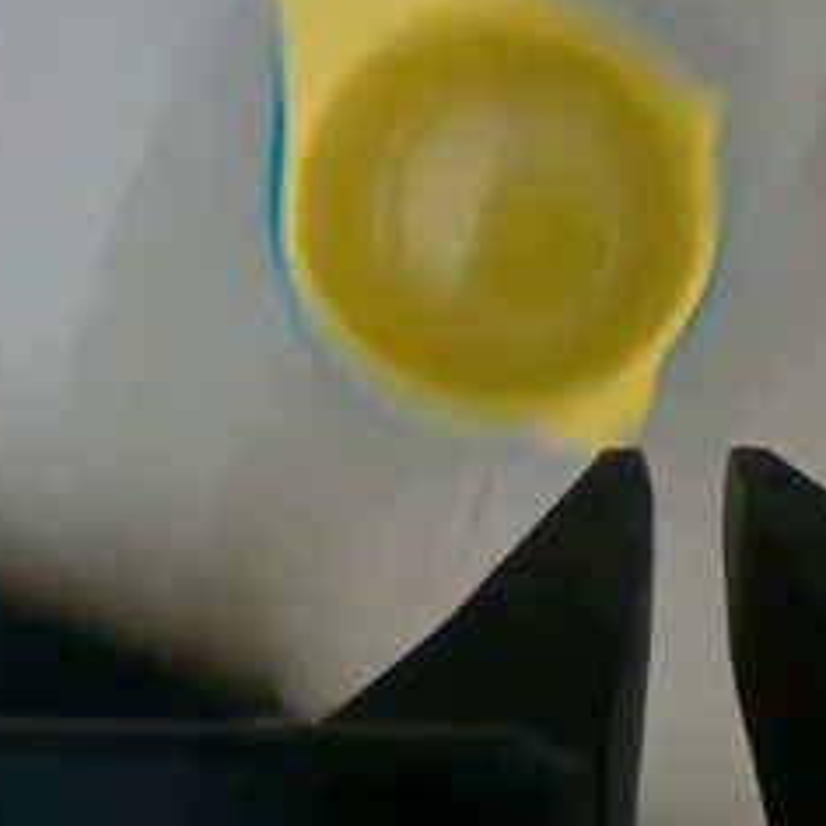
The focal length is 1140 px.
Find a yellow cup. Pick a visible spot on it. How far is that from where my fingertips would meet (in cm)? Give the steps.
Where the fingertips would meet: at (678, 493), depth: about 11.0 cm
Yellow cup: at (495, 229), depth: about 25.5 cm
Ahead = object depth - fingertip depth = 25.5 - 11.0 = 14.5 cm
Right of the fingertips: about -2.8 cm
Down from the fingertips: about -3.4 cm
Straight-line distance = sqrt(ahead^2 + right^2 + down^2) = sqrt(14.5^2 + (-2.8)^2 + (-3.4)^2) = 15.2 cm
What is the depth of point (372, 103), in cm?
22.1
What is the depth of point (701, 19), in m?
0.268
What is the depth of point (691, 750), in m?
0.278
